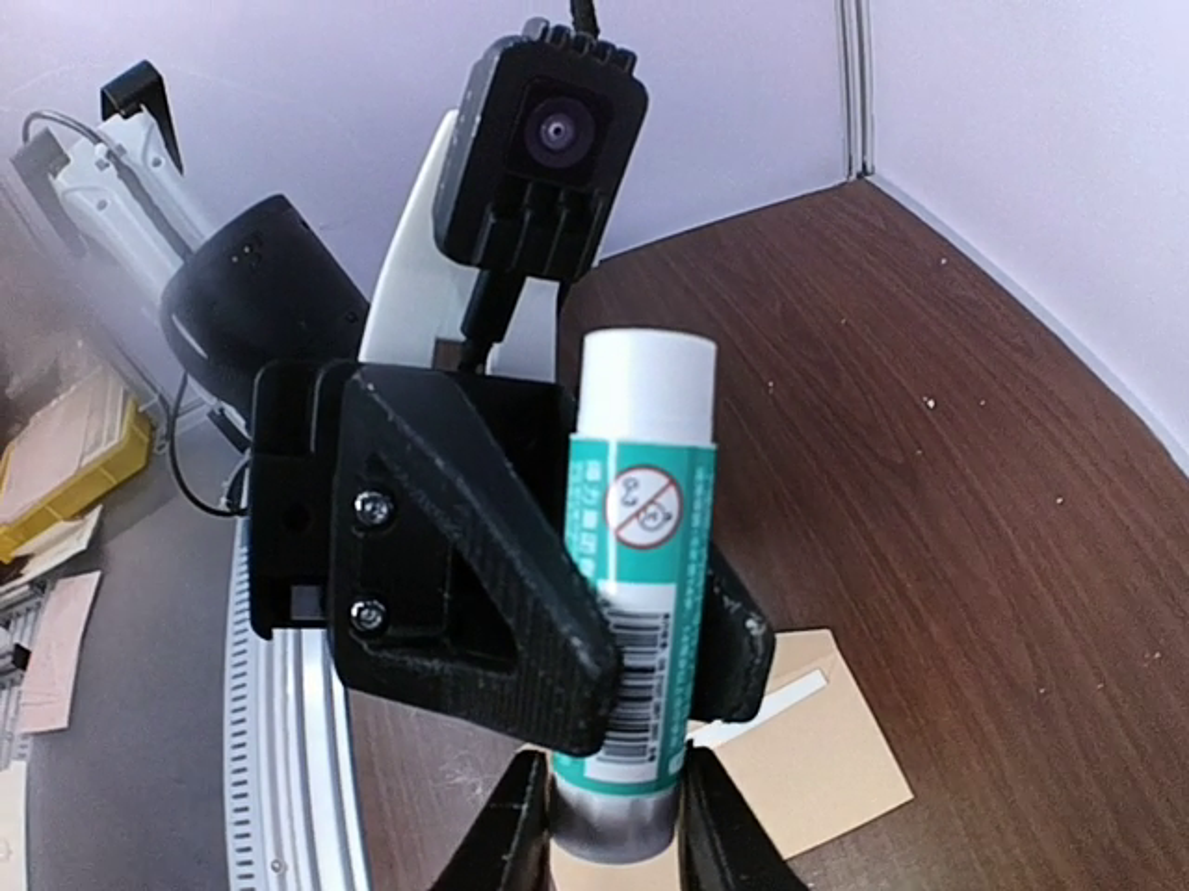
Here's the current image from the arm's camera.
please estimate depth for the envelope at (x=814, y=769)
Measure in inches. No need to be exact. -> 13 in or so.
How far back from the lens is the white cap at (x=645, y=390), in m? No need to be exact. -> Depth: 0.08 m.
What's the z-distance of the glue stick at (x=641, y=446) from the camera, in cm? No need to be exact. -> It's 8 cm away.
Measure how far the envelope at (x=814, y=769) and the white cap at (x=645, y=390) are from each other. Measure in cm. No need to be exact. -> About 35 cm apart.
